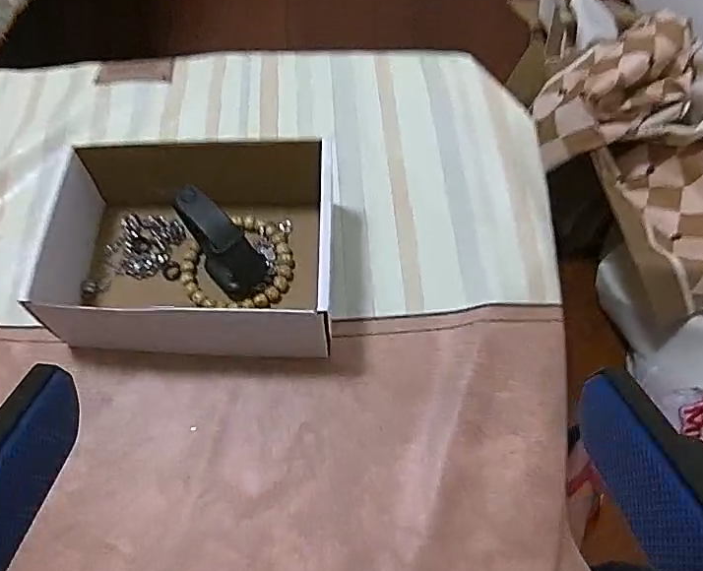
### Estimate how far from the lens the point at (x=638, y=142) is. Tell me briefly.
About 31.0 inches from the camera.

### Which one's nearer, the point at (x=603, y=242) or the point at (x=315, y=263)? Tell me briefly.
That would be the point at (x=315, y=263).

### Of the two, the point at (x=397, y=551) and the point at (x=588, y=259), which is closest to the camera? Tell me briefly.
Pretty sure it's the point at (x=397, y=551).

### What's the distance to the point at (x=436, y=334) from the camera position? Tell me briefly.
Roughly 15.3 inches.

### what is distance between the point at (x=638, y=142) and the point at (x=603, y=242)
Tell me briefly.
About 6.4 inches apart.

### distance camera the point at (x=122, y=213)
Tell me briefly.
Roughly 16.9 inches from the viewpoint.

### Estimate the true distance between the point at (x=315, y=263) and the point at (x=588, y=259). Tell me briefly.
Best guess: 25.0 inches.

